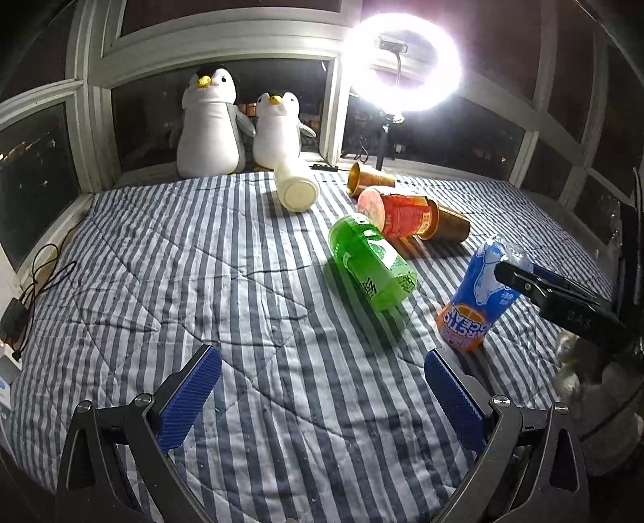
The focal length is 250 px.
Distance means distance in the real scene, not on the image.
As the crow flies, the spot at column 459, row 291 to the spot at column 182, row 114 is 656 mm.
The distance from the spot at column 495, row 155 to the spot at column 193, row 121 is 1110 mm.
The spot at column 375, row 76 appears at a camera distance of 518 mm.
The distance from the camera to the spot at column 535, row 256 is 442 mm.
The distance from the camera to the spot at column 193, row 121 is 432 mm.
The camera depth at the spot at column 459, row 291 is 237 mm.
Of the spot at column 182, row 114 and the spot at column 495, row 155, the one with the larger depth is the spot at column 495, row 155.
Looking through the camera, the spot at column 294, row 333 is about 252 mm away.
